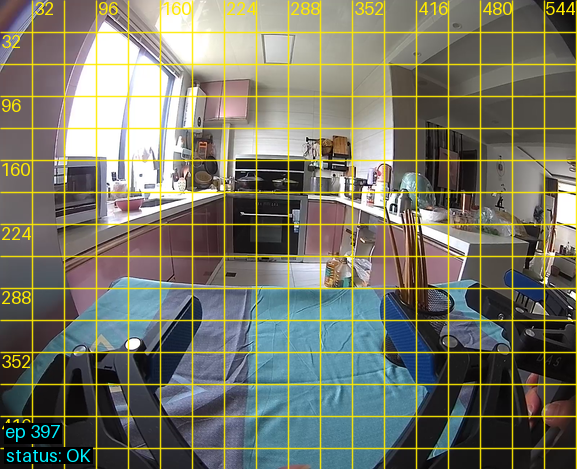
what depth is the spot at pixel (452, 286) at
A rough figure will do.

0.5 metres

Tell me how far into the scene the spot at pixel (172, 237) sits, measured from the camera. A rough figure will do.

1.1 metres

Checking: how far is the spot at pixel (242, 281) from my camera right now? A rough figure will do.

2.1 metres

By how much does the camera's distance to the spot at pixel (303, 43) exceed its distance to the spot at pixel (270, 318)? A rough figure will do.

1.1 metres

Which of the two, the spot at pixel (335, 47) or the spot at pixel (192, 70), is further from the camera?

the spot at pixel (192, 70)

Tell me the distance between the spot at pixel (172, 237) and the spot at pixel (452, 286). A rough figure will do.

1.3 metres

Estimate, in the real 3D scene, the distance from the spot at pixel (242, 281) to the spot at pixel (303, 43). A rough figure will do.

2.4 metres

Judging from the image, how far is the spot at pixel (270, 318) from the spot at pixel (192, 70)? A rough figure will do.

2.8 metres

